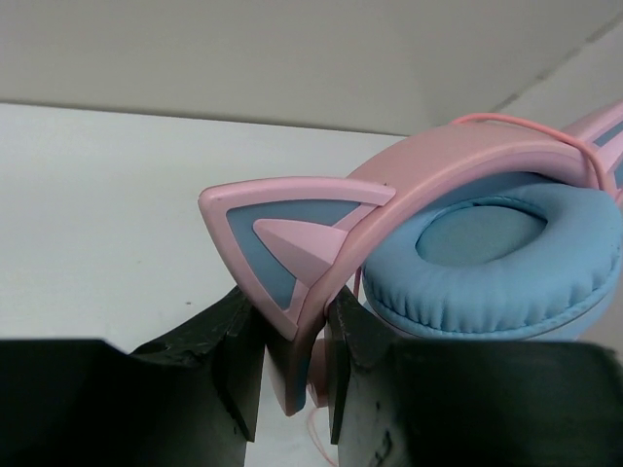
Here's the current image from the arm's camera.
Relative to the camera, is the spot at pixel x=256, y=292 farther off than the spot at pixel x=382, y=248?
nope
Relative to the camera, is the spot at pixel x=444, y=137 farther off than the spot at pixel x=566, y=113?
nope
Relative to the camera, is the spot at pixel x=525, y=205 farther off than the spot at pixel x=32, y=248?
nope
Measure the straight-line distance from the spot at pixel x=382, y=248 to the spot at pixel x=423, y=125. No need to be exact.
83 cm
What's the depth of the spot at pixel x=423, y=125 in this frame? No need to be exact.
88 cm
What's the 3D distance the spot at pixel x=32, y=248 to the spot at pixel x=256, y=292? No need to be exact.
48 cm
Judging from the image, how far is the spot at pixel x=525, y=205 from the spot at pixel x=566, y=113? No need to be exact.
81 cm
